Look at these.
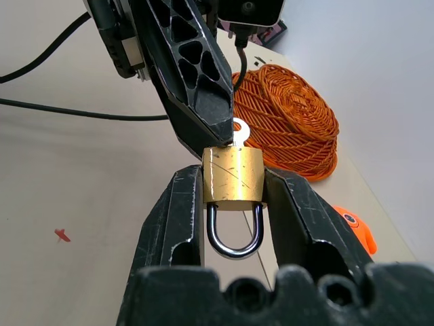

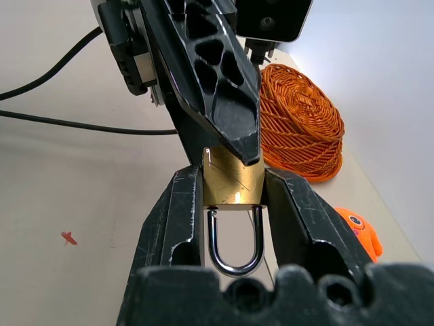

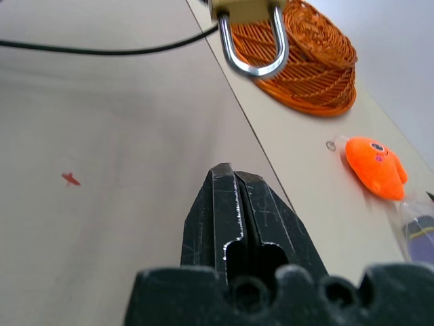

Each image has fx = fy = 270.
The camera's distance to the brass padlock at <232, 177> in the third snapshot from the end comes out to 101 millimetres.
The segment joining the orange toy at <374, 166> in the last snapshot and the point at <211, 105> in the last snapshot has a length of 235 millimetres.
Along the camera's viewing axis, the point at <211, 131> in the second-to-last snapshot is 80 millimetres out.
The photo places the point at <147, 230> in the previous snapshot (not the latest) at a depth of 67 millimetres.
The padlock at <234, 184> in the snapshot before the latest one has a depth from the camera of 96 millimetres.
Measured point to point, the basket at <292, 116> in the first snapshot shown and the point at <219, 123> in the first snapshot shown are 386 millimetres apart.
